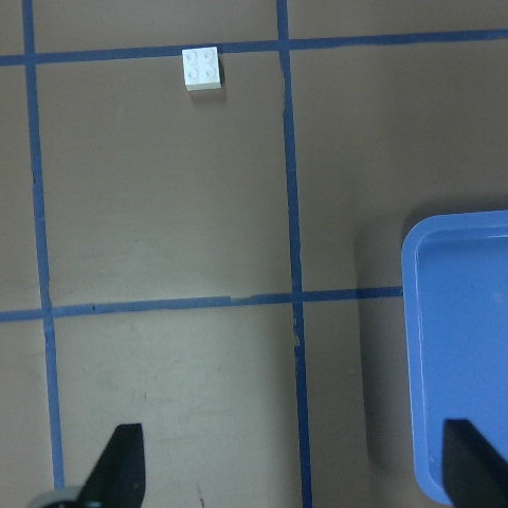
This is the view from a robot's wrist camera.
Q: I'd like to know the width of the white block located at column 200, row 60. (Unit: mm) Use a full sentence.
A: The width of the white block located at column 200, row 60 is 32 millimetres.
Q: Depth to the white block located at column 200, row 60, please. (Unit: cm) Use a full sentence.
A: From where the picture was taken, the white block located at column 200, row 60 is about 45.2 centimetres away.
